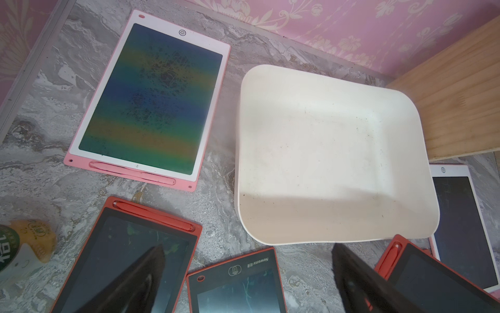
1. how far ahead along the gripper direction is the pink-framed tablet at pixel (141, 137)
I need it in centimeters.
~20.3 centimeters
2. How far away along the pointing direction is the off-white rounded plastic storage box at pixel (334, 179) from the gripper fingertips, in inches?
~9.0 inches
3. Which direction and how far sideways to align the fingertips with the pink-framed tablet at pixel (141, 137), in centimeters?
17.2 centimeters to the left
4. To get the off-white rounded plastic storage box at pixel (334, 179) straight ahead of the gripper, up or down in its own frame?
down
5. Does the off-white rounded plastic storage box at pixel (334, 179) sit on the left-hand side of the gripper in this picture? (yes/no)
no
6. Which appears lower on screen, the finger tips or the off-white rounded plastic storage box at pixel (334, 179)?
the finger tips
